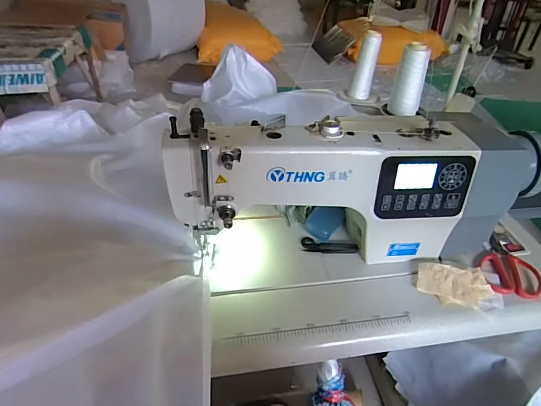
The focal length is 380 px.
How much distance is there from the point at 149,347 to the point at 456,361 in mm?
711

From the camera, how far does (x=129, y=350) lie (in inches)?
20.15

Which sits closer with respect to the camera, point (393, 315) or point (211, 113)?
point (393, 315)

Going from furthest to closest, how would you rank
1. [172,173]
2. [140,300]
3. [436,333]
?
[436,333] > [172,173] > [140,300]

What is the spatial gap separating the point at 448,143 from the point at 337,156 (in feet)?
0.602

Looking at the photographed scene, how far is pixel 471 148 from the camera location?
561mm

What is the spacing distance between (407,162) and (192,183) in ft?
1.015

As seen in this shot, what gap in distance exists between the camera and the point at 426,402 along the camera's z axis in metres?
0.927

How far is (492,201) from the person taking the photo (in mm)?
650

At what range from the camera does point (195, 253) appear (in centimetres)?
66.8

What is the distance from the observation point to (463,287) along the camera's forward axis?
0.623m

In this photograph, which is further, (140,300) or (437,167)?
(437,167)

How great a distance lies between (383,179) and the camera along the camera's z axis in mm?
562

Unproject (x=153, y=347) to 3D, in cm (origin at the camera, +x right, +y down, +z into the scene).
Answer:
(-15.3, 19.0, 51.8)

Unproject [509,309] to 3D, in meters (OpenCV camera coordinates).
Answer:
(0.392, 0.174, 0.604)

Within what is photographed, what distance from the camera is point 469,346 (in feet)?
2.757

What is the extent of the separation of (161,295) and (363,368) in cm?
105.3

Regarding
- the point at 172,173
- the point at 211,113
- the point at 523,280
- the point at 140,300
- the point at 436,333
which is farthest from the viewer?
the point at 211,113

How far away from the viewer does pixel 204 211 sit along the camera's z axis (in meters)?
0.577

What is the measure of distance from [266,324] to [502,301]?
15.55 inches

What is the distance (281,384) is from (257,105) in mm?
953

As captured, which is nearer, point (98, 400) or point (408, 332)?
point (98, 400)

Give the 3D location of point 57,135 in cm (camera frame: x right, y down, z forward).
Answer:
(-65.5, -20.9, 123.6)
